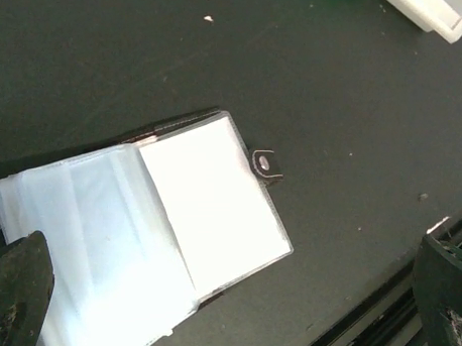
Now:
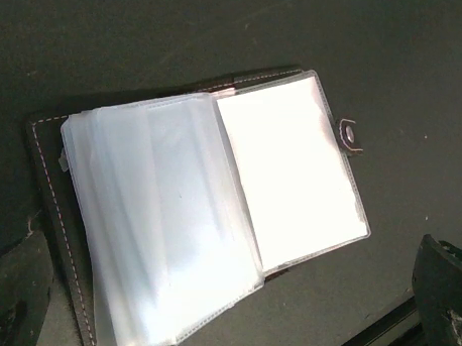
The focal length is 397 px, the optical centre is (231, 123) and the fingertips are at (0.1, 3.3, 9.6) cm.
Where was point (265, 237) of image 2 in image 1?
[197, 265]
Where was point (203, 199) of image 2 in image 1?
[130, 238]
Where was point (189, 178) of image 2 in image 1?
[114, 221]
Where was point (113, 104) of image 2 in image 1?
[38, 165]
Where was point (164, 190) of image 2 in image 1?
[91, 235]
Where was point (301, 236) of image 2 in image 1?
[231, 261]
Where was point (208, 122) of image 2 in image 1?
[131, 169]
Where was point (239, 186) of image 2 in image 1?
[167, 222]
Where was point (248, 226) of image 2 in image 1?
[179, 258]
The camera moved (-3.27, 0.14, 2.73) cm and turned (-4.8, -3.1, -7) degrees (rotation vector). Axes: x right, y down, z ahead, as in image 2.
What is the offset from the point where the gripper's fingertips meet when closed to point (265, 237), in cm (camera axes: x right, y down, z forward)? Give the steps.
In image 1: (197, 265)
Lens distortion: small
With the camera's turn undone = (197, 265) rotated by (4.8, 3.1, 7) degrees = (205, 224)
Shift in x = 205 - 265 = -60 px
Pixels from centre = 205 - 231 = -26 px
Depth = (focal length * move right - pixels from centre * move ahead) / shift = (397 * (-3.27) - (-26) * 2.73) / (-60) = (-1298.19 - (-70.98)) / (-60) = -1227.21 / (-60) = 20.5 cm
Right of the camera = (x - centre x) * depth / focal length = (265 - 231) * 20.5 / 397 = 1.8 cm
Down from the camera = (y - centre y) * depth / focal length = (237 - 123) * 20.5 / 397 = 5.9 cm
From the fingertips = (right, down, depth) - fingertips = (1.8, 5.9, 20.5) - (0.1, 3.3, 9.6) = (1.7, 2.6, 10.9) cm
Between the fingers? no
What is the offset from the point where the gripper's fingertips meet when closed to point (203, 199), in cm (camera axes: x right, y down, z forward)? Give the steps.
In image 1: (130, 238)
Lens distortion: small
With the camera's turn undone = (130, 238) rotated by (4.8, 3.1, 7) degrees = (143, 190)
Shift in x = 143 - 203 = -60 px
Pixels from centre = 143 - 231 = -88 px
Depth = (focal length * move right - pixels from centre * move ahead) / shift = (397 * (-3.27) - (-88) * 2.73) / (-60) = (-1298.19 - (-240.24)) / (-60) = -1057.95 / (-60) = 17.6 cm
Right of the camera = (x - centre x) * depth / focal length = (203 - 231) * 17.6 / 397 = -1.2 cm
Down from the camera = (y - centre y) * depth / focal length = (199 - 123) * 17.6 / 397 = 3.4 cm
From the fingertips = (right, down, depth) - fingertips = (-1.2, 3.4, 17.6) - (0.1, 3.3, 9.6) = (-1.3, 0.1, 8.0) cm
Between the fingers? no
